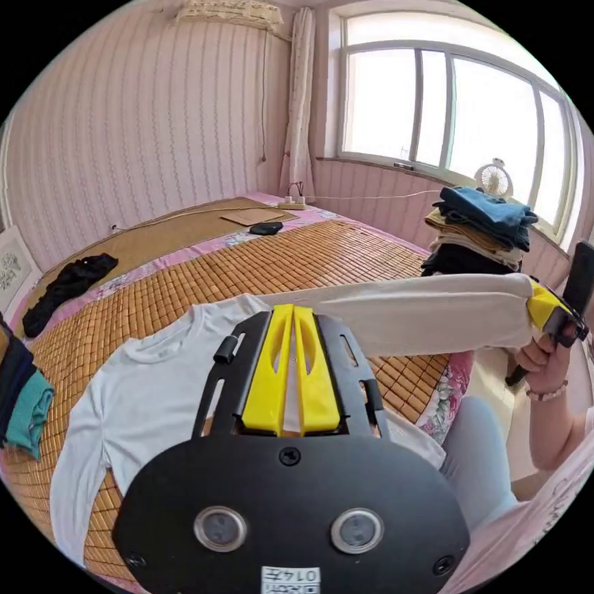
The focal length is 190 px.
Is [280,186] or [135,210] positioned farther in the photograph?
[280,186]

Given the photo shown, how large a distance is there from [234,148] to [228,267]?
1.631 meters

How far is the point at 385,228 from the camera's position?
164.1 cm

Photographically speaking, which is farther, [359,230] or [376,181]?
[376,181]

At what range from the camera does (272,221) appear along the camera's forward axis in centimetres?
113.3

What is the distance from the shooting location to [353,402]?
6.4 centimetres

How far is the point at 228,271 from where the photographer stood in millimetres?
681

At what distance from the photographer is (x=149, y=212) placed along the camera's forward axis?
133.9 centimetres

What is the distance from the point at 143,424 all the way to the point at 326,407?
0.415m

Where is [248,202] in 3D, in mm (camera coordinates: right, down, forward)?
(-418, -823, 1542)

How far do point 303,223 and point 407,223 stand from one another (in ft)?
3.316

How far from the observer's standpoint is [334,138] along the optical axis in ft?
5.446

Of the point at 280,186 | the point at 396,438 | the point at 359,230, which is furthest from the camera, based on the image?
the point at 280,186

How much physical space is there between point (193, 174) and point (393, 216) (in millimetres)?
1872

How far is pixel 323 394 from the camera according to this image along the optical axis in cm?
6.8

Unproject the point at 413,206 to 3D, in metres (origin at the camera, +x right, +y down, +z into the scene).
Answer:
(0.983, -0.769, 1.358)

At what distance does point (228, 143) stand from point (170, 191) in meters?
0.719

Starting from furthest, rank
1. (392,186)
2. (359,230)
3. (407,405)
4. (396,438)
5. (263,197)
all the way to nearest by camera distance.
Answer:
(263,197)
(392,186)
(359,230)
(407,405)
(396,438)

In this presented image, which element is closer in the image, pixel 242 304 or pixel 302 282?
pixel 242 304

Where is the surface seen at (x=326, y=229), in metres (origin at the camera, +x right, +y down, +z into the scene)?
(0.169, -0.384, 1.053)

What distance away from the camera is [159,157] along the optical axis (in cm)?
114.1

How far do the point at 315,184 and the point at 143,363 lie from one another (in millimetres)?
2290

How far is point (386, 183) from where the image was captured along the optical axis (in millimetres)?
1444
